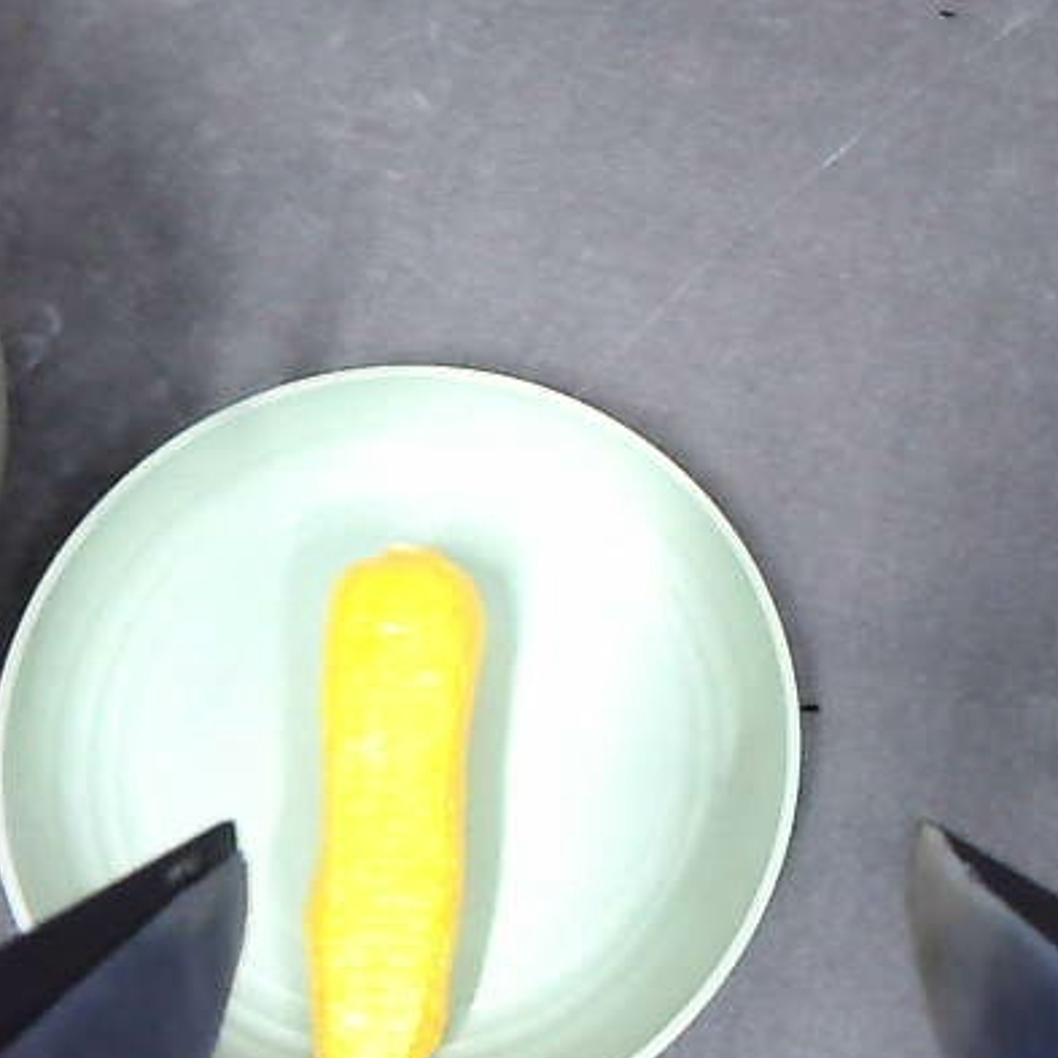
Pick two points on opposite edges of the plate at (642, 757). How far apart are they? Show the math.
Real size ≈ 19.7 cm
Edge pixels: (138, 469), (669, 1041)
Apparent size = √((669 − 138)² + (1041 − 469)²) = 780 px
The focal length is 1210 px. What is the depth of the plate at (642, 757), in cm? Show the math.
Distance from the camera = focal length × real size ÷ apparent size = 1210 × 19.7 ÷ 780 = 30.6 cm
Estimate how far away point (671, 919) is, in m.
0.309
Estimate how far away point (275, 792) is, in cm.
31.7
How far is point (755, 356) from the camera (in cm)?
36.6
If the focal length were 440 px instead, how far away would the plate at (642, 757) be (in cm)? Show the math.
Distance from the camera = focal length × real size ÷ apparent size = 440 × 19.7 ÷ 780 = 11.1 cm
